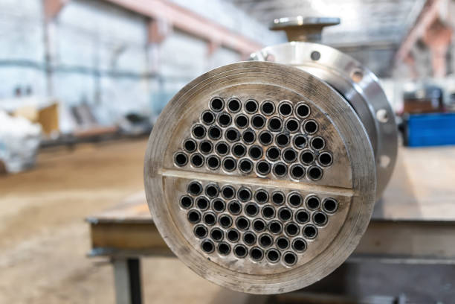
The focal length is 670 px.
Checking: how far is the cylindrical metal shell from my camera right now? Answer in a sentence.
Seen from the camera, the cylindrical metal shell lies at a depth of 103.0 centimetres.
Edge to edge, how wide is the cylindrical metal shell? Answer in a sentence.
The real width of the cylindrical metal shell is roughly 36.0 centimetres.
